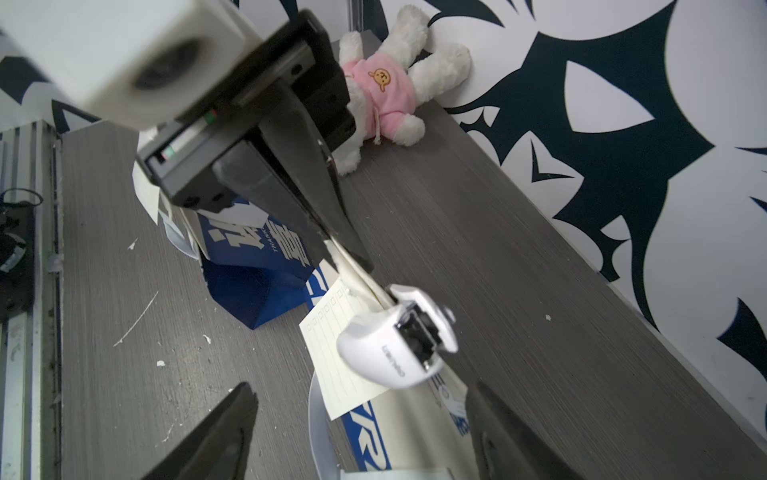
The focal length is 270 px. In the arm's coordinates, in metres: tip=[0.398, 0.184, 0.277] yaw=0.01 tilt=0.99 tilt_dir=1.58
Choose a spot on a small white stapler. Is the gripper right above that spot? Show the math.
Small white stapler: pixel (399, 340)
Where the gripper would land: (370, 399)
Offset right in the picture ≈ 0.009 m
Offset up in the picture ≈ 0.014 m
Picture right, in the arm's axes = (cos(yaw), sin(yaw)) = (cos(0.01), sin(0.01)) = (1.000, 0.010)
Picture up, in the arm's axes = (-sin(yaw), cos(yaw)) = (-0.010, 1.000)
Move = offset right * picture right + offset up * picture up = 0.009 * (1.000, 0.010) + 0.014 * (-0.010, 1.000) = (0.009, 0.014) m
Target = tip + move = (0.398, 0.184) + (0.009, 0.014) = (0.407, 0.198) m
Length of the move = sqrt(0.009^2 + 0.014^2) = 0.017 m
Lined up (within 0.02 m)? 0.017 < 0.02, so yes
